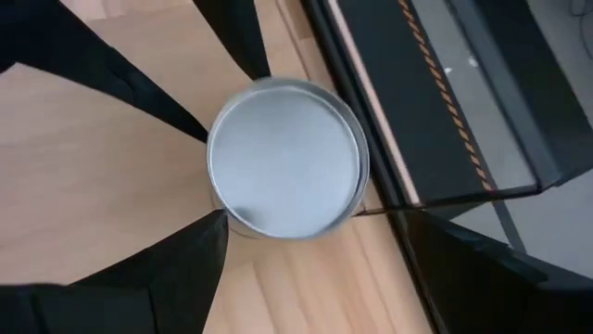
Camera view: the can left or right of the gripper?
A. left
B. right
A
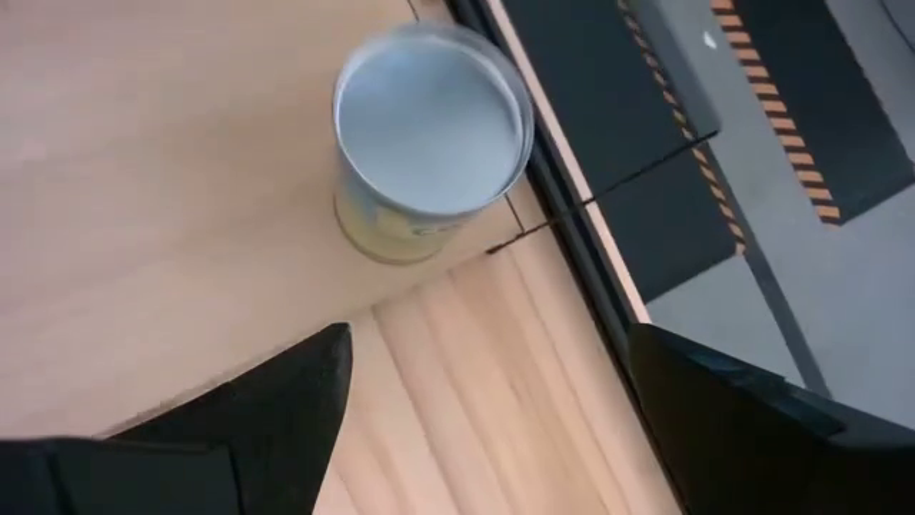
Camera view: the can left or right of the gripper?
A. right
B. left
B
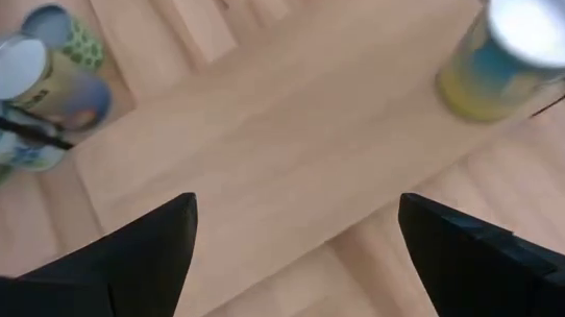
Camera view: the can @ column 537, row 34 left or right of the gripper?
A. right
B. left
A
